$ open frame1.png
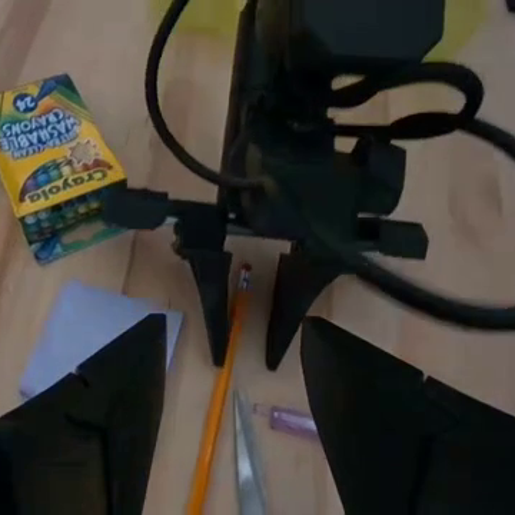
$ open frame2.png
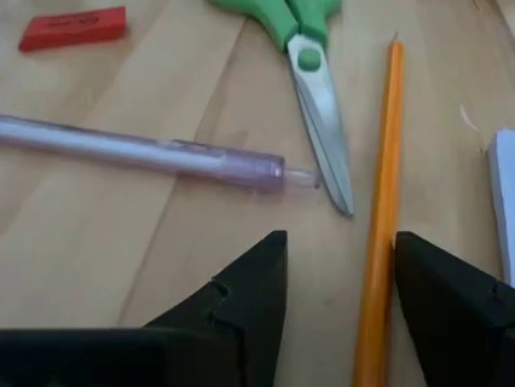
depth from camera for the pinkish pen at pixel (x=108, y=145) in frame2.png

Its depth is about 13.7 cm.

